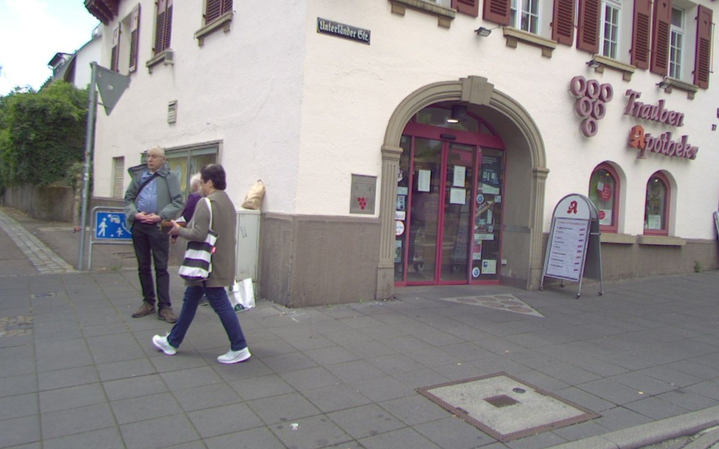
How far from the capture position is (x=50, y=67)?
39.7m

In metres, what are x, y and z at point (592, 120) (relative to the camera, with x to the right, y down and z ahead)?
(3.84, -1.64, 9.09)

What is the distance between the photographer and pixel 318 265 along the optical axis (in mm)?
6616

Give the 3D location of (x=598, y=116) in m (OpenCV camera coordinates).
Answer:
(4.02, -1.74, 9.28)

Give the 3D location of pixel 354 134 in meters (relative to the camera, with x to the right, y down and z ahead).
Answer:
(-0.06, -1.08, 6.86)

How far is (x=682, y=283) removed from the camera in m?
9.17

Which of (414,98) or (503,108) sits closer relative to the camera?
(414,98)

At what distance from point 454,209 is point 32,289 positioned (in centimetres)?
719

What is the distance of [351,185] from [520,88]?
3.24m

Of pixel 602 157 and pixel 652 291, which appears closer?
pixel 652 291

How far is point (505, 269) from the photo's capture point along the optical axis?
8.91 m

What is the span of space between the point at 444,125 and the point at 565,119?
219 cm

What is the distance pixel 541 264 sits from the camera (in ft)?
28.0

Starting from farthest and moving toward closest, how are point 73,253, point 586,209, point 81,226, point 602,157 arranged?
point 73,253 > point 602,157 > point 81,226 > point 586,209

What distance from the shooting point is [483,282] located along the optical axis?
340 inches

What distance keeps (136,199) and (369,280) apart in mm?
2879

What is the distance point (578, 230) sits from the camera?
8.18m

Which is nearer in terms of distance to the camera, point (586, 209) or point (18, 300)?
point (18, 300)

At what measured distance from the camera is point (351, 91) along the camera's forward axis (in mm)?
6803

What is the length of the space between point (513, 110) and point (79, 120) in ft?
48.9

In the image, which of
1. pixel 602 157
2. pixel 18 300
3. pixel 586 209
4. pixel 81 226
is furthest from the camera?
pixel 602 157

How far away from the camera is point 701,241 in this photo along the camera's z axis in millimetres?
10932

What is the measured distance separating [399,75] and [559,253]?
360cm
